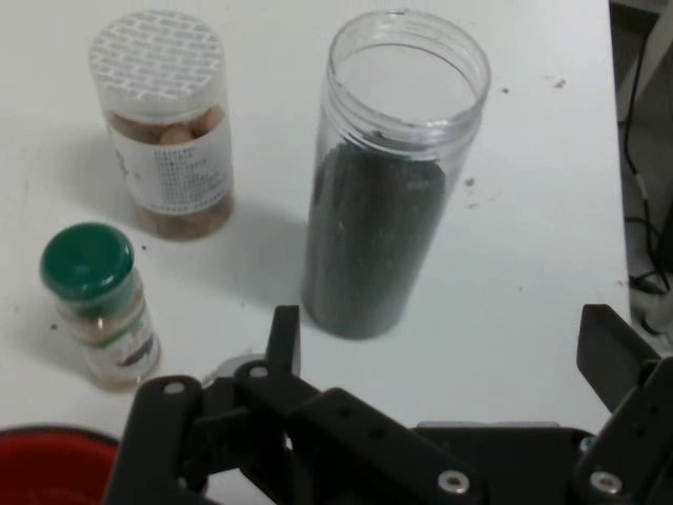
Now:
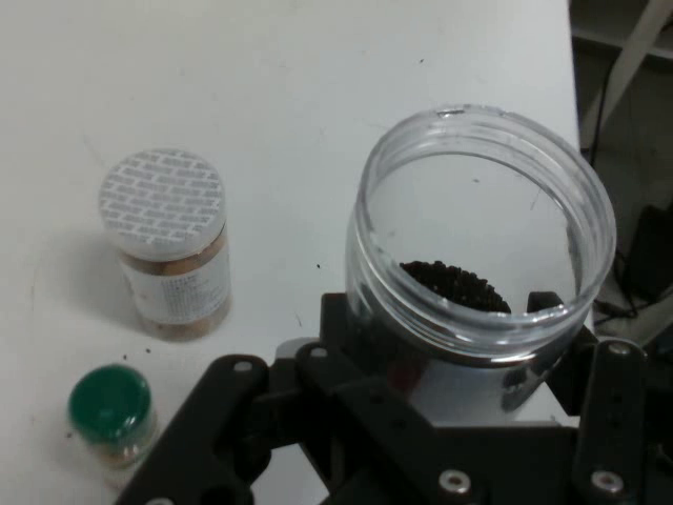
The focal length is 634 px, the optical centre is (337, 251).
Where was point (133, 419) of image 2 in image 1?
[111, 277]
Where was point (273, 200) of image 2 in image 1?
[285, 108]
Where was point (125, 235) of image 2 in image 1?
[114, 89]
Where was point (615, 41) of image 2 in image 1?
[654, 7]
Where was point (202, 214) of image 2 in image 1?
[198, 74]
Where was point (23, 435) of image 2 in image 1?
[6, 323]
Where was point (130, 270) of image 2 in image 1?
[121, 140]
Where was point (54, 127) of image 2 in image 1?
[59, 28]
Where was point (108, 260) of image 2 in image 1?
[107, 158]
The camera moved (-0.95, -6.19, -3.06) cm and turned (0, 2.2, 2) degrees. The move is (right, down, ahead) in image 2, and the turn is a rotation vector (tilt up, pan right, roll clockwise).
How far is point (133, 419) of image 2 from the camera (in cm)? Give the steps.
Match in image 1: (111, 277)
Lens distortion: small
Without the rotation = (111, 277) rotated by (0, -2.2, -2) degrees = (84, 286)
Shift in y = 286 - 419 = -133 px
Pixels from centre = 286 - 251 = 35 px
Depth = (focal length · move down - pixels from centre · move ahead) / shift = (634 · (-6.19) - 35 · (-3.06)) / (-133) = (-3924.46 - (-107.1)) / (-133) = -3817.36 / (-133) = 28.7 cm
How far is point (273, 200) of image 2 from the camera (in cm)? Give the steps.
Match in image 1: (285, 108)
Lens distortion: small
Without the rotation = (285, 108) rotated by (0, -2.2, -2) degrees = (255, 110)
Shift in y = 110 - 200 = -90 px
Pixels from centre = 110 - 251 = -141 px
Depth = (focal length · move down - pixels from centre · move ahead) / shift = (634 · (-6.19) - (-141) · (-3.06)) / (-90) = (-3924.46 - 431.46) / (-90) = -4355.92 / (-90) = 48.4 cm
